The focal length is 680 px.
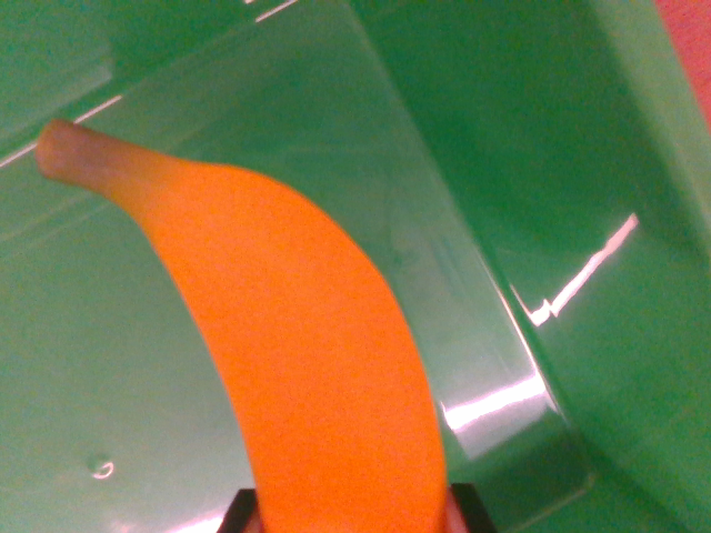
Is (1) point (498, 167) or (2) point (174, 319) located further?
(2) point (174, 319)

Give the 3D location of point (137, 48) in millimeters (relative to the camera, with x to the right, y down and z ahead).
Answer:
(-76, -77, 232)

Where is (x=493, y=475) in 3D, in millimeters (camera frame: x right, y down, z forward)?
(56, 84, 286)

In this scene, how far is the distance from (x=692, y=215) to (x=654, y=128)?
2.1 centimetres

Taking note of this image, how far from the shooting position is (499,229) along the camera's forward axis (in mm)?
246

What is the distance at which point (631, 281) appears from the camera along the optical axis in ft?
0.599

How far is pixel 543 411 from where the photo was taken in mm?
285

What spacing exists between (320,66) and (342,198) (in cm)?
4.8

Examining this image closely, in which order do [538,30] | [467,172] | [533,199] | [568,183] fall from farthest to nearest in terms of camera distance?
[467,172] > [533,199] > [568,183] > [538,30]

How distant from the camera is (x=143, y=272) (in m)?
0.253

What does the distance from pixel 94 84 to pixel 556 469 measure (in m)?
0.235

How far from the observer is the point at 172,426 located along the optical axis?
26.4 cm

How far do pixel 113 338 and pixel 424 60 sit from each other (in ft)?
0.494

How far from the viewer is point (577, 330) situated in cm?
23.4

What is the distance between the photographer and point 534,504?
0.291m

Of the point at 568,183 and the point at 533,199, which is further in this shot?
the point at 533,199

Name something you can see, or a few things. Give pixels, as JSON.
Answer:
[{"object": "orange banana", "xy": [300, 333]}]

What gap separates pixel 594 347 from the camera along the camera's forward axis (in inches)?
8.96
